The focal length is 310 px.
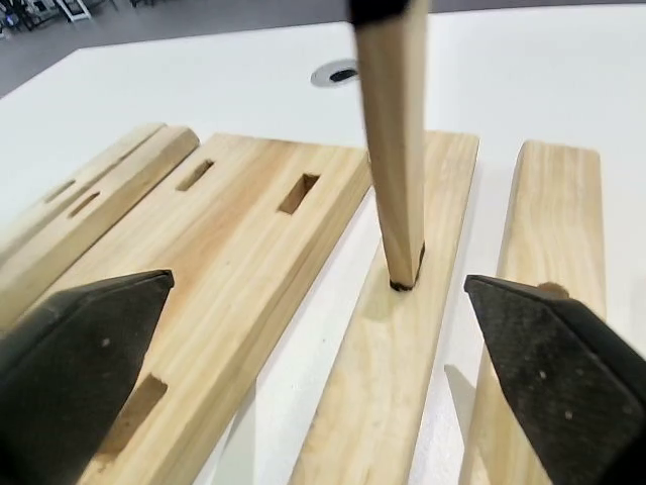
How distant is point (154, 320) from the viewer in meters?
0.09

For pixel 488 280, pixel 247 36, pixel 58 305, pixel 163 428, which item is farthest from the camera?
pixel 247 36

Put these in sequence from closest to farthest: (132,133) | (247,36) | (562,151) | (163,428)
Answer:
(163,428) → (562,151) → (132,133) → (247,36)

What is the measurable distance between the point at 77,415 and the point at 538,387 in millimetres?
96

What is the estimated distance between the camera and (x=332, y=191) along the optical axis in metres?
0.17

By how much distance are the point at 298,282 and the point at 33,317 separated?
10.4cm

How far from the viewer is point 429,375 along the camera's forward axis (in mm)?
107

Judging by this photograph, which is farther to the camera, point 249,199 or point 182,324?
point 249,199

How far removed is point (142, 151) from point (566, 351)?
0.945ft

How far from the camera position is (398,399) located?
0.10 meters

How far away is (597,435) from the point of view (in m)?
0.05

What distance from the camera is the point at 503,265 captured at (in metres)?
0.14

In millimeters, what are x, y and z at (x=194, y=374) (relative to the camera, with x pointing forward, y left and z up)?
(123, 51, -46)

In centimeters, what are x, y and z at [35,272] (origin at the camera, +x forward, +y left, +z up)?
(18.7, 17.6, -0.7)

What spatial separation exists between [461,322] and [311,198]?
9.9 centimetres

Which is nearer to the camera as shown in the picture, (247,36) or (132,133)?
(132,133)

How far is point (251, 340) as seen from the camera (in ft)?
0.43

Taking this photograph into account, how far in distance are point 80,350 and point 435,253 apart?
0.411ft

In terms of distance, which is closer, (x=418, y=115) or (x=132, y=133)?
(x=418, y=115)

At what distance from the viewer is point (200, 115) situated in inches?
12.62

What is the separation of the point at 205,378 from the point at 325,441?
53 mm

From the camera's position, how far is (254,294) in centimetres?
14.0

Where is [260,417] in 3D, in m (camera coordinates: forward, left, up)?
(0.134, 0.026, -0.069)
